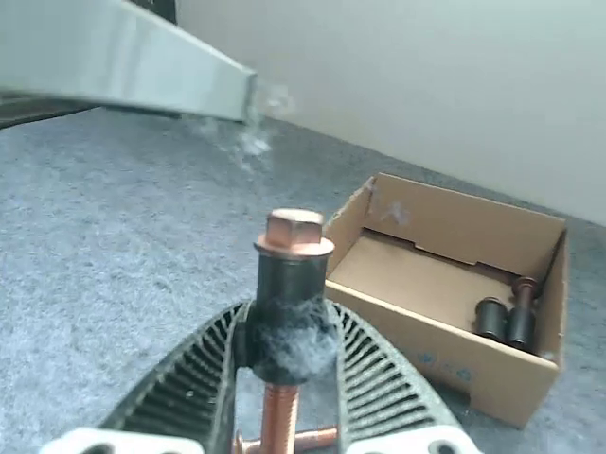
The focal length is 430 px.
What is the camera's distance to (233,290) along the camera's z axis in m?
0.32

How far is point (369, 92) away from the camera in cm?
52.1

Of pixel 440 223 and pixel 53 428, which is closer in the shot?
pixel 53 428

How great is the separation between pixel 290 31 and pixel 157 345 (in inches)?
17.64

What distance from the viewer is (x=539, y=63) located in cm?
39.6

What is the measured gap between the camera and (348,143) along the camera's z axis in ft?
1.84

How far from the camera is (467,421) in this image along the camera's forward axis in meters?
0.23

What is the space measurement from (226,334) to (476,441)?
0.18 metres

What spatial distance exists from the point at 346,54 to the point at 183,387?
50.4cm

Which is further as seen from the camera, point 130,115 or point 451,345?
point 130,115

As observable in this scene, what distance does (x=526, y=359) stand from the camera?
20.7 centimetres

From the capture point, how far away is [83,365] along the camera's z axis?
0.26 m

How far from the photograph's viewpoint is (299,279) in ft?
0.33

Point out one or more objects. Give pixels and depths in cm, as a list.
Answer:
- black sleeve [289,284]: 10.2 cm

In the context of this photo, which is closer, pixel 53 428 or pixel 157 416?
pixel 157 416

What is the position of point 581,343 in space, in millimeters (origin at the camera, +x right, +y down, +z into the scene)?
(178, 77, 283)

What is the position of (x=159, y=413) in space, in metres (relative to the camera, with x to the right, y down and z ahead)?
(-0.029, 0.035, 0.081)

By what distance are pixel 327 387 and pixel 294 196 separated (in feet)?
0.76
